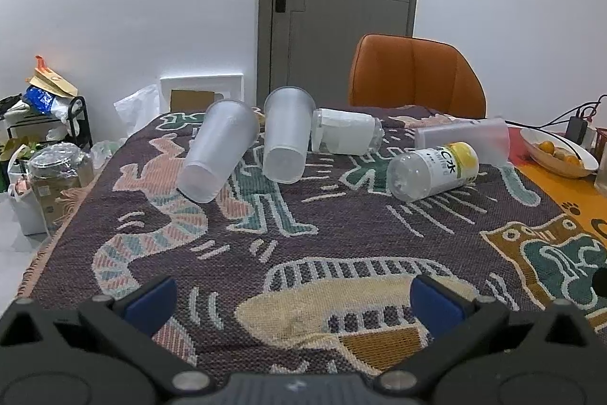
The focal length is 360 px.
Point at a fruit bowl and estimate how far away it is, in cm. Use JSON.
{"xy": [533, 147], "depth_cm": 58.4}
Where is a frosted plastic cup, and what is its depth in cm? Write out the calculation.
Position in the image: (229, 130)
Edge pixels: (196, 136), (236, 164)
Size in pixels = sqrt((236 - 196)**2 + (164 - 136)**2) = 49 px
True size ~ 6.2 cm
Distance = focal length * true size / size in pixels = 360 * 6.2 / 49 = 45.6 cm
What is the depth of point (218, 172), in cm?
39.8
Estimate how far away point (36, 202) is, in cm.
123.5
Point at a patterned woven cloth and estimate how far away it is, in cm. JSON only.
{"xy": [292, 278], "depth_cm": 31.3}
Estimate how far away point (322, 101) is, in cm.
194.7
